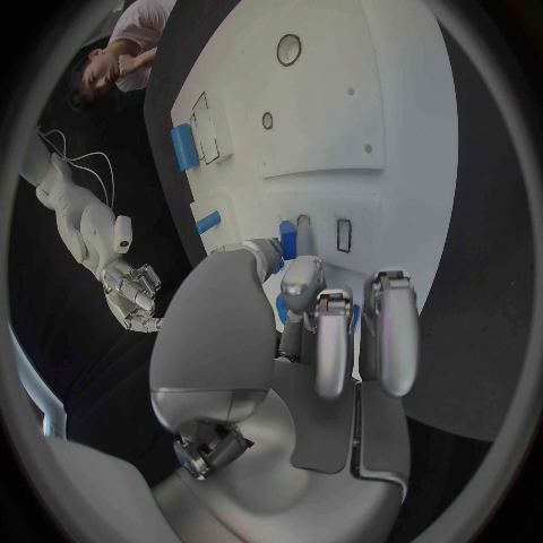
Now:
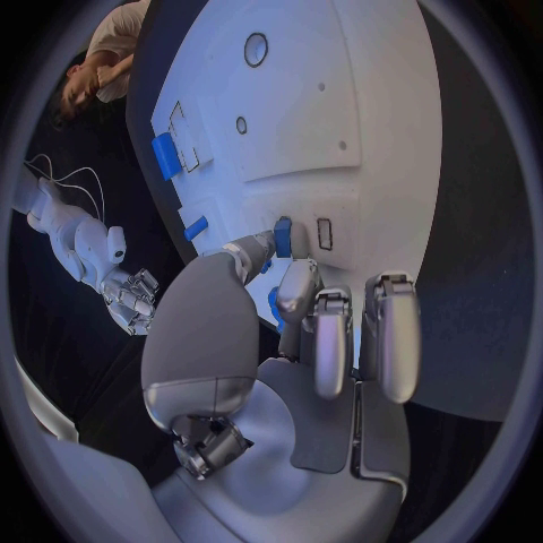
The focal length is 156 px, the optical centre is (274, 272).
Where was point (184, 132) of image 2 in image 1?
[207, 124]
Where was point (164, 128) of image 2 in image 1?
[185, 119]
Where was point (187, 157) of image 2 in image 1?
[206, 149]
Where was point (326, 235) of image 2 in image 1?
[345, 237]
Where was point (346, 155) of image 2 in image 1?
[371, 158]
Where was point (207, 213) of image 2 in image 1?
[221, 208]
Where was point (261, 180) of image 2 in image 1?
[282, 177]
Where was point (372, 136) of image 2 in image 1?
[395, 143]
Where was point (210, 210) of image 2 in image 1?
[224, 206]
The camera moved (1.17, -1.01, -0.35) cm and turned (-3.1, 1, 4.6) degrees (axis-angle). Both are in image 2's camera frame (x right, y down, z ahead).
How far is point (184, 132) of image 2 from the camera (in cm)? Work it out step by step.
Match in image 1: (207, 124)
Lens distortion: too large to triangulate
Depth by eye ≈ 13.6 cm
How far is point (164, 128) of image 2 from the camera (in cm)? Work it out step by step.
Match in image 1: (185, 119)
Lens distortion: too large to triangulate
Depth by eye ≈ 17.0 cm
